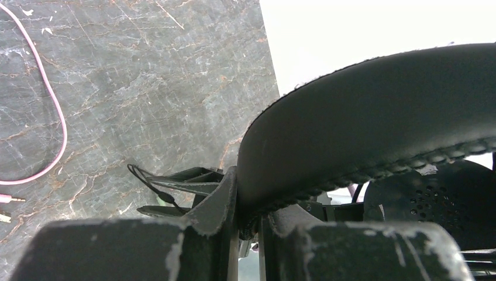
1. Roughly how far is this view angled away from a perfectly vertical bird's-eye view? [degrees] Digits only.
53
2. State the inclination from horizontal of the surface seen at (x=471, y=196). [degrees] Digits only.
80
